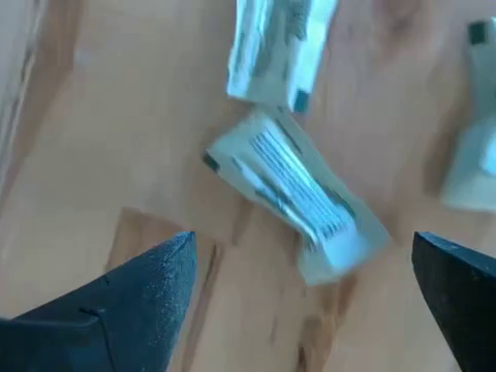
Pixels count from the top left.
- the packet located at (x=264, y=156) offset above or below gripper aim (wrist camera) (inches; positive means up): 1.0
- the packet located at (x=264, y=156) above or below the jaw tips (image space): above
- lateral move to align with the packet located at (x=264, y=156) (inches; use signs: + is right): -0.6
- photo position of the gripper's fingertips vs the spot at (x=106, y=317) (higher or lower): higher
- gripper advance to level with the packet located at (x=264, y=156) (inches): 0.5
